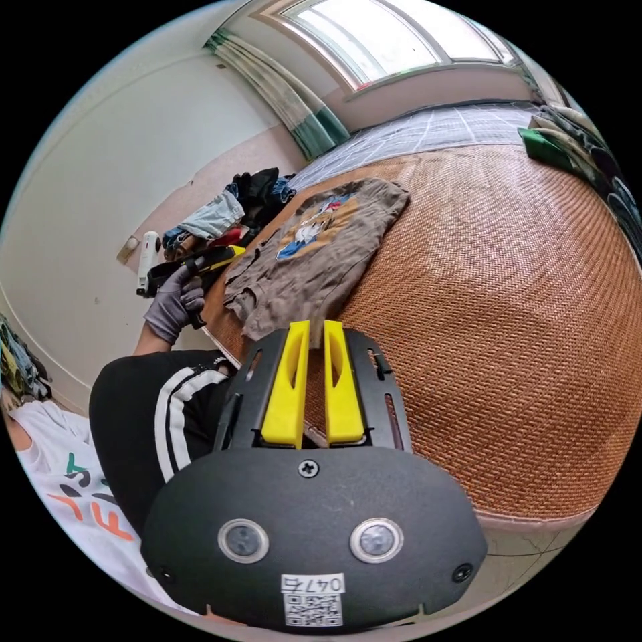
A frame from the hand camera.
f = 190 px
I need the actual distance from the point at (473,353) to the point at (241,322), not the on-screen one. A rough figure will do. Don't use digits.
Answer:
Forty-one centimetres.
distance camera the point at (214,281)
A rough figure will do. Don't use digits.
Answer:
Seventy-six centimetres.
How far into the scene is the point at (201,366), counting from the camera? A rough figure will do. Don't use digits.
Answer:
Thirty-one centimetres.
